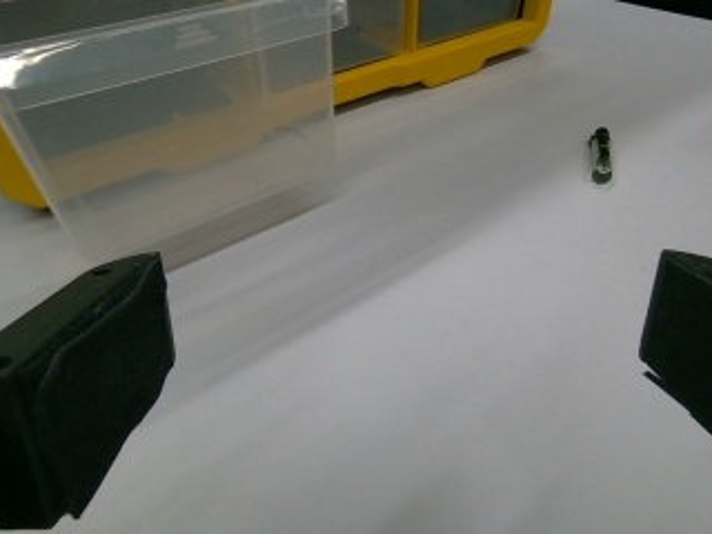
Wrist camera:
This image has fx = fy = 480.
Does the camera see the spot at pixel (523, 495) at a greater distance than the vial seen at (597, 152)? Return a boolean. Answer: False
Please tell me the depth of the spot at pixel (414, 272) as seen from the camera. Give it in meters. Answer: About 0.208 m
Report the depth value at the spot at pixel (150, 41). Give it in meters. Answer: About 0.143 m
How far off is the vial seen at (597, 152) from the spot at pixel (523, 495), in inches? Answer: About 8.0 in
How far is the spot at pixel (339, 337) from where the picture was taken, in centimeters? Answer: About 18.3 cm
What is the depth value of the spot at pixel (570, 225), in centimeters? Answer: About 22.8 cm
